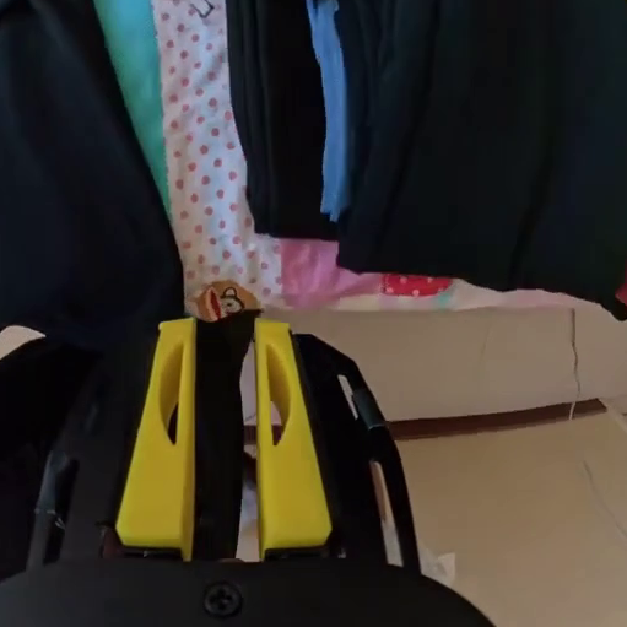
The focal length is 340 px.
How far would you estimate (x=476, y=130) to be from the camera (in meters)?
0.16

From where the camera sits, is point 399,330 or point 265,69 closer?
point 265,69

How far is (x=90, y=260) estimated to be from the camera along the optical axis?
11.23 inches

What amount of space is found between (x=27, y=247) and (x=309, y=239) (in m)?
0.29

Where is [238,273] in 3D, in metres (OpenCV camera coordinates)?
(-0.069, -0.039, 0.317)

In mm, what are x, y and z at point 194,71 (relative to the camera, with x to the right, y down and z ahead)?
(-93, -222, 255)

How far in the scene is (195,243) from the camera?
0.997 ft

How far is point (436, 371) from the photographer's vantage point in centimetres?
120.6

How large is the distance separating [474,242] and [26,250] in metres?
0.40

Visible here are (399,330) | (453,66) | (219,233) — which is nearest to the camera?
(453,66)

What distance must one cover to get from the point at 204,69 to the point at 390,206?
0.719 ft

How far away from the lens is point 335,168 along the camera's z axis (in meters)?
0.25

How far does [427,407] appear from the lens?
1.25 meters

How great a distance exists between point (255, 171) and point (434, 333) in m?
1.02

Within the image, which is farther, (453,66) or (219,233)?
(219,233)

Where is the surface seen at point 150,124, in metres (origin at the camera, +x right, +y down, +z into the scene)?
(-0.138, -0.177, 0.262)

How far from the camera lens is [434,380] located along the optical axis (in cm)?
121.8

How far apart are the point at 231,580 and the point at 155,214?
0.971 feet

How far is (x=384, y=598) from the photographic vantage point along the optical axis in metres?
0.04

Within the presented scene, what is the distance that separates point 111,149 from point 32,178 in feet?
0.31

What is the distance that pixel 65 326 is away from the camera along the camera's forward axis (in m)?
0.32

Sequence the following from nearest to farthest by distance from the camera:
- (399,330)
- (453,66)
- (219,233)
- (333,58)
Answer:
1. (453,66)
2. (333,58)
3. (219,233)
4. (399,330)

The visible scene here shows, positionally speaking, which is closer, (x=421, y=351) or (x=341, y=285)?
(x=341, y=285)
